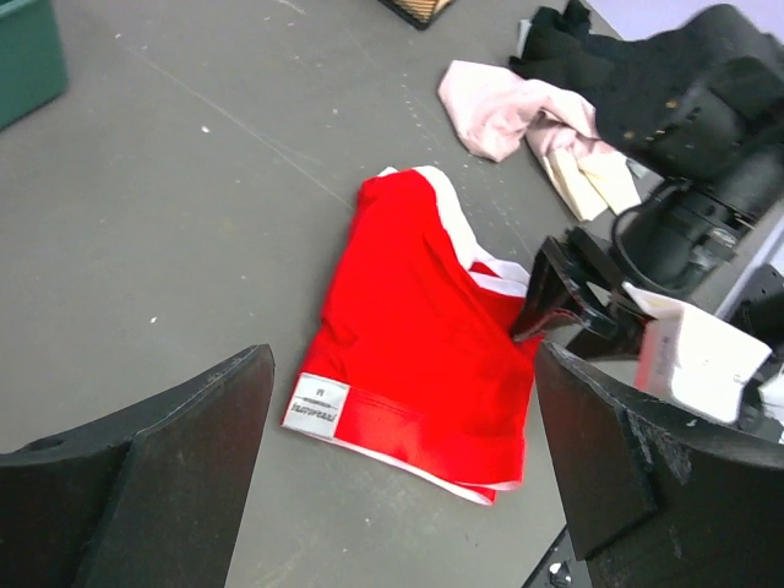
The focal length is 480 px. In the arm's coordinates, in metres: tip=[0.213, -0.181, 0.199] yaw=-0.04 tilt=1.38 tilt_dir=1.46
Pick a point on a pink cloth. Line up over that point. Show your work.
Pink cloth: pixel (494, 104)
Going straight down, the gripper lands at: (311, 455)
Error right in the image ≈ 0.145 m
Error up in the image ≈ 0.333 m
Image right, in the arm's axes = (cos(yaw), sin(yaw)) = (cos(-0.04), sin(-0.04)) = (0.999, -0.040)
Image up, in the arm's axes = (-sin(yaw), cos(yaw)) = (0.040, 0.999)
Move = error right · image right + error up · image up = 0.145 · (0.999, -0.040) + 0.333 · (0.040, 0.999) = (0.158, 0.327) m
Target = tip + move = (0.213, -0.181) + (0.158, 0.327) = (0.371, 0.146) m
Length of the move = √(0.158² + 0.327²) = 0.363 m
Already lined up (within 0.02 m)? 0.363 ≥ 0.02, so no
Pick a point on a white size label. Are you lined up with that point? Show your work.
White size label: pixel (316, 403)
Going straight down, the gripper lands at: (311, 455)
Error right in the image ≈ -0.001 m
Error up in the image ≈ 0.028 m
Image right, in the arm's axes = (cos(yaw), sin(yaw)) = (cos(-0.04), sin(-0.04)) = (0.999, -0.040)
Image up, in the arm's axes = (-sin(yaw), cos(yaw)) = (0.040, 0.999)
Move = error right · image right + error up · image up = -0.001 · (0.999, -0.040) + 0.028 · (0.040, 0.999) = (0.000, 0.028) m
Target = tip + move = (0.213, -0.181) + (0.000, 0.028) = (0.213, -0.153) m
Length of the move = √(0.000² + 0.028²) = 0.028 m
Lined up (within 0.02 m)? 0.028 ≥ 0.02, so no
